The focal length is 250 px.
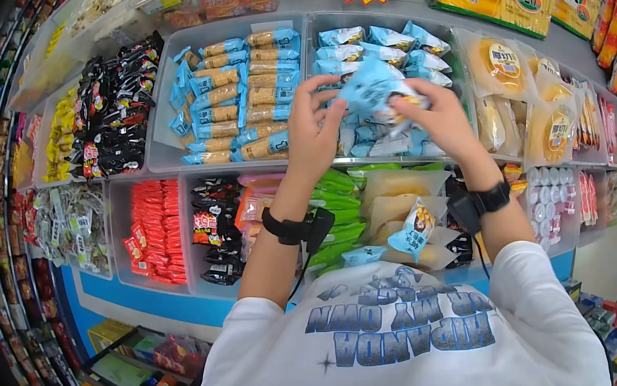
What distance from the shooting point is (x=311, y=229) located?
1.238 ft

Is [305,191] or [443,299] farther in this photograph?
[305,191]

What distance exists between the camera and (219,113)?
481mm

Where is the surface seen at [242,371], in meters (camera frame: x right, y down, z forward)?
(-0.078, 0.188, 0.210)

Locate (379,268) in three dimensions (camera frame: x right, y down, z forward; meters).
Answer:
(0.114, 0.125, 0.390)

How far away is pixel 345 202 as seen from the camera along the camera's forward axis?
0.487 metres

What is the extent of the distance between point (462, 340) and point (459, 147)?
231mm

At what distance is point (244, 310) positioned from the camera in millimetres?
336

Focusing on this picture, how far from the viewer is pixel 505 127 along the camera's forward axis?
355 mm

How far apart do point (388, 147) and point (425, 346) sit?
0.311 meters

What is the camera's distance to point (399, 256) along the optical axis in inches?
16.52

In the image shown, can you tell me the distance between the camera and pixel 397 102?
0.956ft

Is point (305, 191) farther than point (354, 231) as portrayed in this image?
No

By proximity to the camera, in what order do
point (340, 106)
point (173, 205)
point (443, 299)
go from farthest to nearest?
point (173, 205)
point (340, 106)
point (443, 299)

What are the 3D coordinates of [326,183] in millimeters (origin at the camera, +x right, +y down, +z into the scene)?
(35, -17, 478)

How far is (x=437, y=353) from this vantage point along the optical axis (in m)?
0.170

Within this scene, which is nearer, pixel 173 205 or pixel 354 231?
pixel 354 231

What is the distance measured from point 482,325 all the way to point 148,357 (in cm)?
176.0

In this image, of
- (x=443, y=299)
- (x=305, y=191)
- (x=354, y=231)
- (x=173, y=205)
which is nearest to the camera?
(x=443, y=299)

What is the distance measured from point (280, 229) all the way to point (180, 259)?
1.365ft

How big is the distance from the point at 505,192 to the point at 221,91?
0.520 metres

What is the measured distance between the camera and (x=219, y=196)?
1.890 feet

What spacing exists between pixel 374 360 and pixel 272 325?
0.137m
